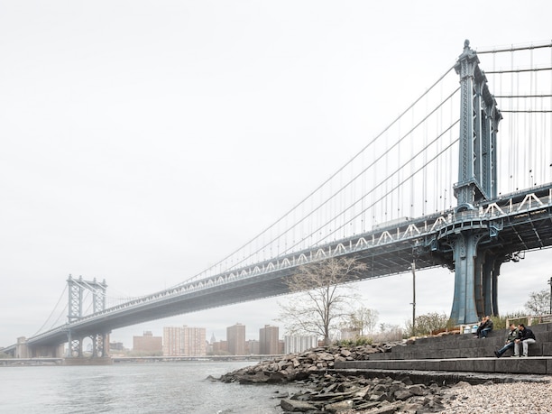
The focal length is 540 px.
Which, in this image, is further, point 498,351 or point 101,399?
point 101,399

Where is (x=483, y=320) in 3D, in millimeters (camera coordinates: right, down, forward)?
(7970, 4357, 20747)

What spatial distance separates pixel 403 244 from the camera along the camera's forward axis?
51613 mm

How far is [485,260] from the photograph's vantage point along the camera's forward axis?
47811mm

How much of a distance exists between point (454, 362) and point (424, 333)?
44.5 feet

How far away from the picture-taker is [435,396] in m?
12.2

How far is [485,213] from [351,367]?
941 inches

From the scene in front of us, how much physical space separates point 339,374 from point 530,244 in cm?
3155

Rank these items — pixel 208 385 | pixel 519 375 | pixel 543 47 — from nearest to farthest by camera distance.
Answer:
pixel 519 375 < pixel 208 385 < pixel 543 47

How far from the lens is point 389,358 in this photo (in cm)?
2362

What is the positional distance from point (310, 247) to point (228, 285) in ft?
44.5

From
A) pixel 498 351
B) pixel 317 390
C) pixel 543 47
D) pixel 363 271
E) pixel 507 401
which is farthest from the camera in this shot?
pixel 363 271

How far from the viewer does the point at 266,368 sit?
31.8 metres

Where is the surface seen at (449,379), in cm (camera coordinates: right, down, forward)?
(478, 475, 1491)

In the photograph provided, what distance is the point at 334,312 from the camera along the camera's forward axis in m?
39.1

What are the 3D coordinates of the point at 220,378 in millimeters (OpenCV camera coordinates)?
(-3732, 11536, 36399)

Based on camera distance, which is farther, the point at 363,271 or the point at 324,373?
the point at 363,271

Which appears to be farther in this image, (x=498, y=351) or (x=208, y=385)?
(x=208, y=385)

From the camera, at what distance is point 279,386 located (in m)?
25.9

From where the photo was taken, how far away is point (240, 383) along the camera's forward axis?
30.3m

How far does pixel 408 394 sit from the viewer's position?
13411 mm

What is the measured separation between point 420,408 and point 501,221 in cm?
3568

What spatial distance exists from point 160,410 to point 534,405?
1551cm
